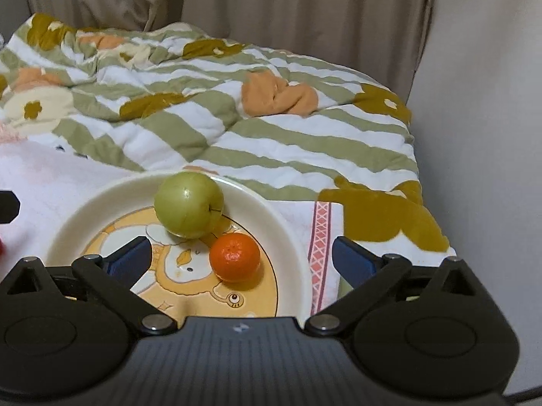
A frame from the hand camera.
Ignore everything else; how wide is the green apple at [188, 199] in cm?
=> About 5.4 centimeters
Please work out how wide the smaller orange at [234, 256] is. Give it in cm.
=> About 3.8 centimeters
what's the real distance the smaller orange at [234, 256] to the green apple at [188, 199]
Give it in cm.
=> About 5.5 centimeters
